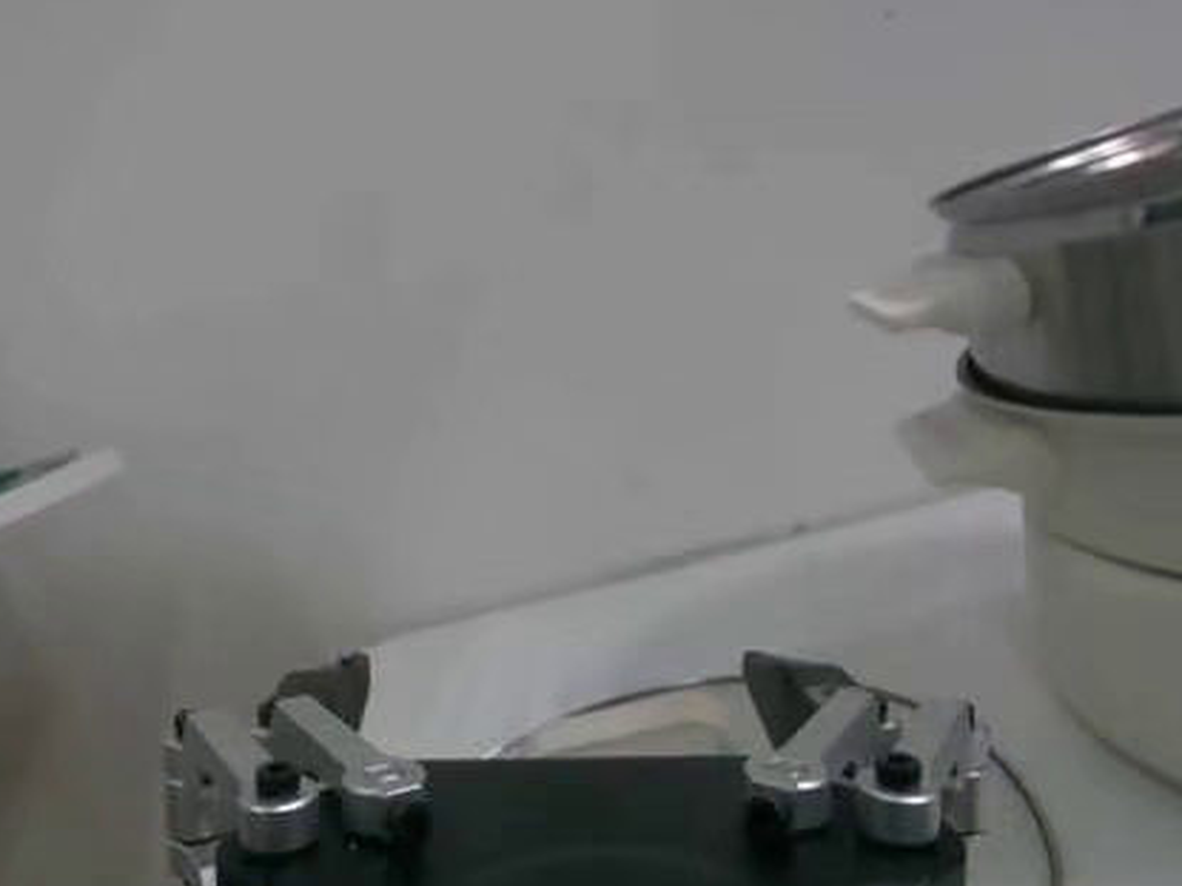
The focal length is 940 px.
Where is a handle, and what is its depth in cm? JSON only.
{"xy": [961, 294], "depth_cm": 31.9}
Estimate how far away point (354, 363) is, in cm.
71.1
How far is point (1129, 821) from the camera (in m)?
0.325
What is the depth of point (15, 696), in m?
0.827
